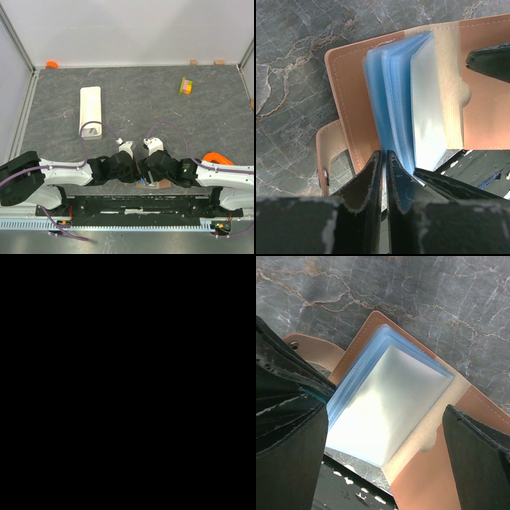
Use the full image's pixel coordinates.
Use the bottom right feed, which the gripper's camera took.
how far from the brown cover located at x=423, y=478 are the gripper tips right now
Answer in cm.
6.5 cm
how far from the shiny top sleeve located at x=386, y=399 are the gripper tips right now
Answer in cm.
1.2 cm
